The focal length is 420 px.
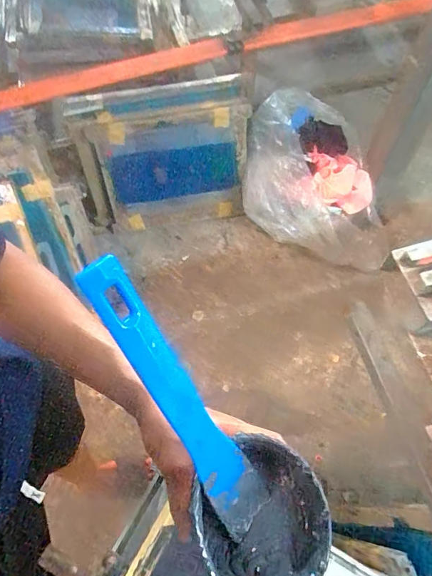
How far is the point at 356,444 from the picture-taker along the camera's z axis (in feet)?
4.075

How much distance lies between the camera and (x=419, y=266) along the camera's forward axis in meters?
0.512

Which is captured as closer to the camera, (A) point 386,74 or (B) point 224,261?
(B) point 224,261

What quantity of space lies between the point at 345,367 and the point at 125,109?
1.060 meters

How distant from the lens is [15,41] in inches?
54.79

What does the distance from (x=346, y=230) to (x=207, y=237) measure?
1.620ft

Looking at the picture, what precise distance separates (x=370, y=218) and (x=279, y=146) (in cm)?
43.4

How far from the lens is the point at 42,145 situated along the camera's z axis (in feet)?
4.340

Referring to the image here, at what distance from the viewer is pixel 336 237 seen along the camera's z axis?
4.776ft

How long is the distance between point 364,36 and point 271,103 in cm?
73.6

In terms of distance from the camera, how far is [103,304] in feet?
0.846

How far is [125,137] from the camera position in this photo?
136.3cm

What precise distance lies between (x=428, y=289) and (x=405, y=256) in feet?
0.155

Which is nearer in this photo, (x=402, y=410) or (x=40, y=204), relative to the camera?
(x=402, y=410)

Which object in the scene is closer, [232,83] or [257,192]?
[232,83]

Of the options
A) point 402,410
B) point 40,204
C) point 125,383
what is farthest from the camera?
point 40,204

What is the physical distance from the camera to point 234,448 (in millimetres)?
328

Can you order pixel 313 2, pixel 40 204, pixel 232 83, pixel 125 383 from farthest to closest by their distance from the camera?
pixel 313 2 > pixel 232 83 > pixel 40 204 > pixel 125 383

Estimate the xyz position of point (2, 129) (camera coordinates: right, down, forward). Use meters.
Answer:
(-0.633, -0.469, 1.276)

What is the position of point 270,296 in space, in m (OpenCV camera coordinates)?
(0.192, 0.033, 1.484)

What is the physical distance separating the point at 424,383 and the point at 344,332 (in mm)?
882

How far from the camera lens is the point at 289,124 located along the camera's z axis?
4.590 ft

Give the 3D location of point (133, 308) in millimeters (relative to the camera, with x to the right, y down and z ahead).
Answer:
(-52, 13, 266)
